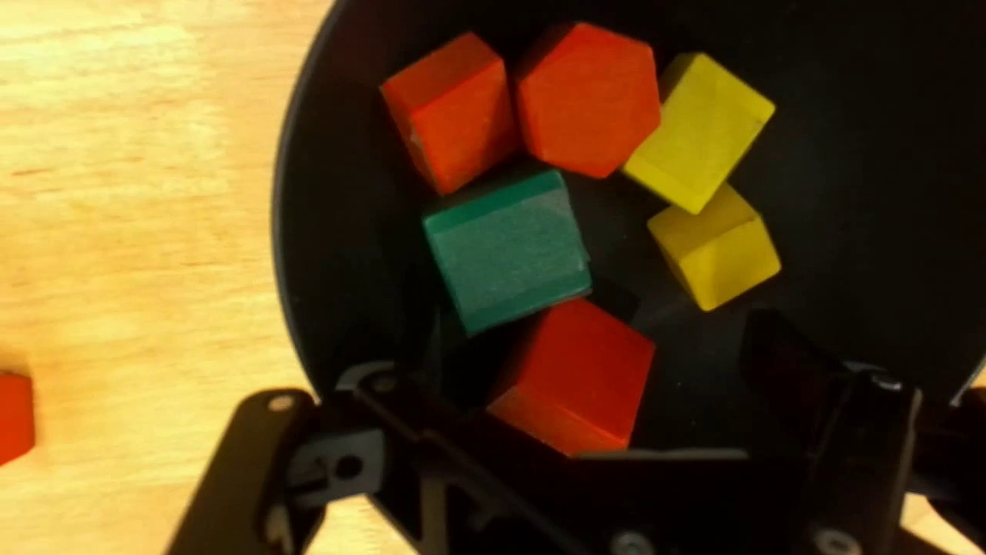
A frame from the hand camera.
From where the picture was taken, the darker yellow block at [719, 250] is about 17 cm away.
From where the picture was taken, the orange-red block at [454, 116] is about 14 cm away.
From where the picture was taken, the red six-sided block at [590, 109] is about 14 cm away.
From where the picture was taken, the green rectangular block at [508, 255] is about 15 cm away.
From where the picture was taken, the red cube-like block at [592, 370] is about 16 cm away.
